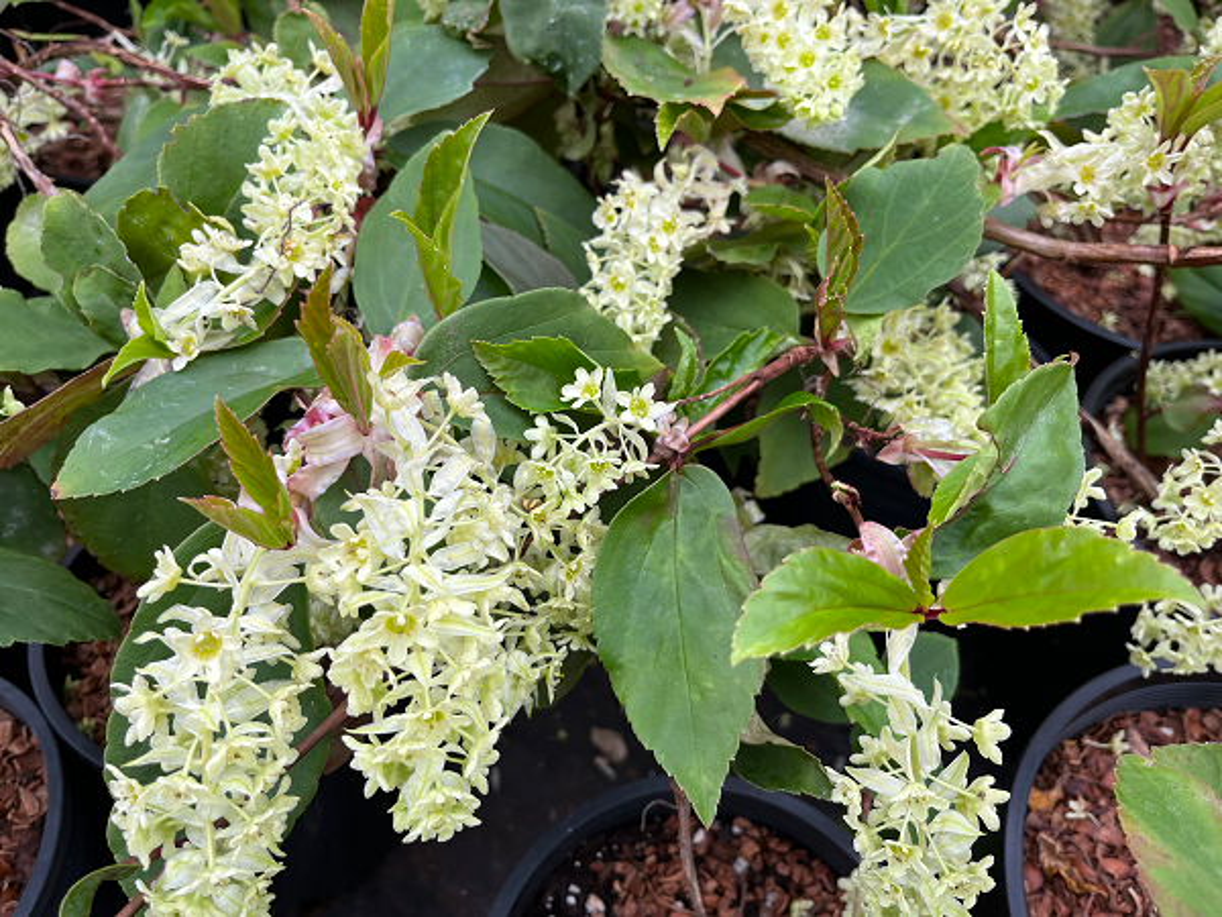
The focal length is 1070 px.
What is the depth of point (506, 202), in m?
0.400
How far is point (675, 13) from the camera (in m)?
0.391
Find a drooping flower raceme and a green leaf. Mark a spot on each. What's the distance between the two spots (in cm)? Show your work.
Drooping flower raceme: pixel (271, 208), depth ~ 31.1 cm
Green leaf: pixel (679, 628), depth ~ 29.3 cm
Difference across the image ~ 16.7 cm
Depth difference = 31.1 - 29.3 = 1.8 cm
Distance = sqrt(difference across the image**2 + depth difference**2) = sqrt(16.7**2 + 1.8**2) = 16.8 cm
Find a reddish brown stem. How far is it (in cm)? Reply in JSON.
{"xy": [1149, 339], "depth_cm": 42.4}
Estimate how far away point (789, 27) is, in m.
0.352
